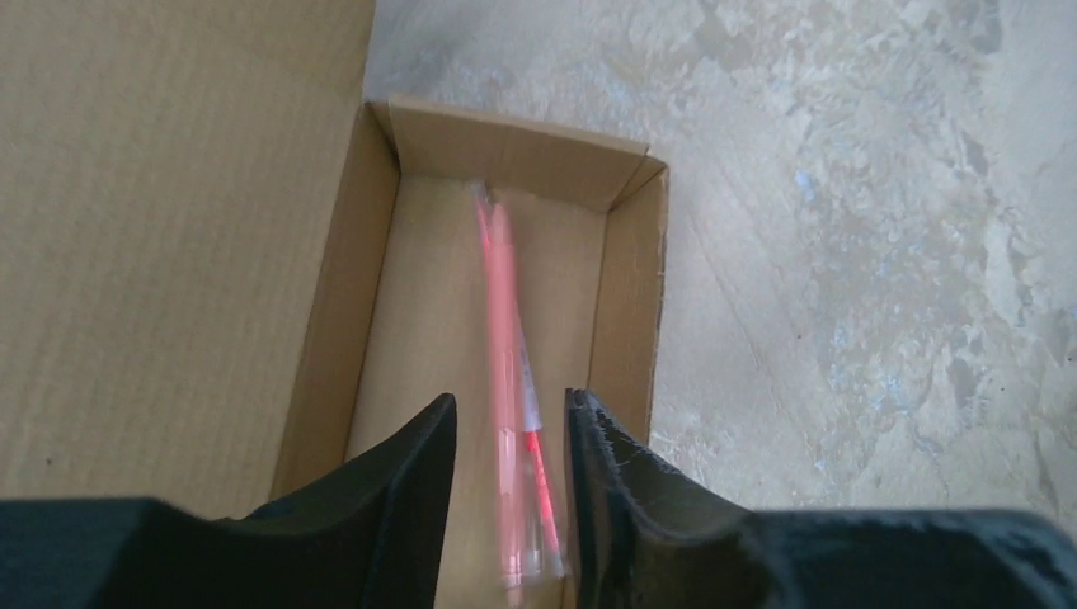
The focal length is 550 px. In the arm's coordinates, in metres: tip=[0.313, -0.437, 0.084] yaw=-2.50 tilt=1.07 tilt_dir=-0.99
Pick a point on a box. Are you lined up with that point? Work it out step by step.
Box: pixel (244, 317)
Spot straight below the gripper: (506, 408)
Gap right in the picture: about -0.074 m
Gap up in the picture: about 0.020 m
Picture right, in the arm's axes = (cos(yaw), sin(yaw)) = (cos(-2.50), sin(-2.50)) = (-0.801, -0.598)
Picture up, in the arm's axes = (-sin(yaw), cos(yaw)) = (0.598, -0.801)
Move = gap right * picture right + gap up * picture up = -0.074 * (-0.801, -0.598) + 0.020 * (0.598, -0.801) = (0.071, 0.028) m
Target = tip + move = (0.313, -0.437) + (0.071, 0.028) = (0.384, -0.409) m
Length of the move = sqrt(0.071^2 + 0.028^2) = 0.076 m
Lined up (within 0.02 m)? 0.076 >= 0.02, so no
